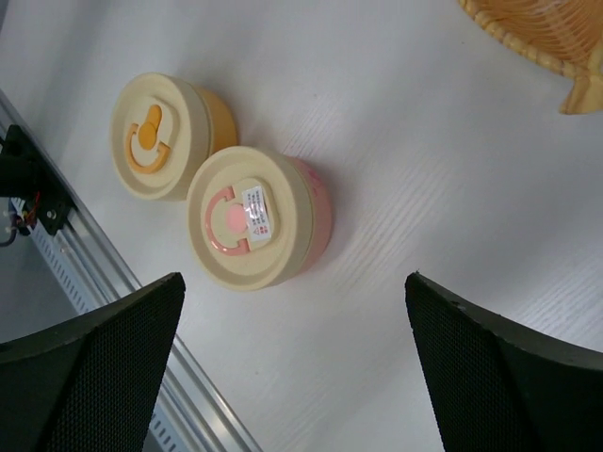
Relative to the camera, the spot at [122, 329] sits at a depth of 9.8 cm.
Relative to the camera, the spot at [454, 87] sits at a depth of 26.6 cm.
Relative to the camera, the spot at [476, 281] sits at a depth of 26.5 cm.
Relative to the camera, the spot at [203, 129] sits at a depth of 32.5 cm.
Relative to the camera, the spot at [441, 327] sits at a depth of 11.4 cm.
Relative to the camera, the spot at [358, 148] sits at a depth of 30.5 cm.
